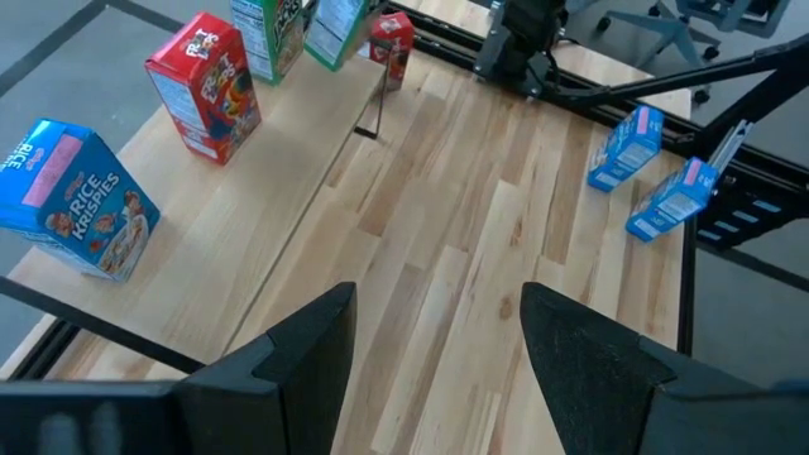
Suppose a robot must pull the green cereal box near <268, 19>, not push it, so it ends up further off-centre in the image. Which side of the green cereal box near <268, 19> should the gripper hold, left or right?
Answer: Left.
Pushing the red box near <197, 70> leftward: does that bring it nearer the image centre?
Answer: No.
A puck slides from the green cereal box near <268, 19> horizontally toward the left border of the image. Will it go over the image's central vertical line?
Answer: No.
